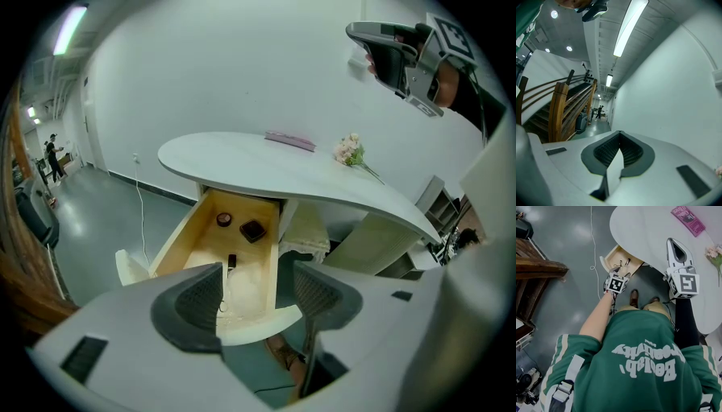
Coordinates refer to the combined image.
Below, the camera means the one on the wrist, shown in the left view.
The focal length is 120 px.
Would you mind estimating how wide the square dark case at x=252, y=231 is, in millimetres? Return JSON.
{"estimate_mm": 69}

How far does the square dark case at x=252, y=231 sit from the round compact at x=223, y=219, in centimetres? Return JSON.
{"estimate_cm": 10.0}

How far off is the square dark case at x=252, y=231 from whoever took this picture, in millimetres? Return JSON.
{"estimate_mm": 366}

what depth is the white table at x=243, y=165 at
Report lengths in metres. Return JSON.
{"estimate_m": 0.217}

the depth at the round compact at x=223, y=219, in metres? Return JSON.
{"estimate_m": 0.384}

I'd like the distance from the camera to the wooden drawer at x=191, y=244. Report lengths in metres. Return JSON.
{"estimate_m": 0.284}

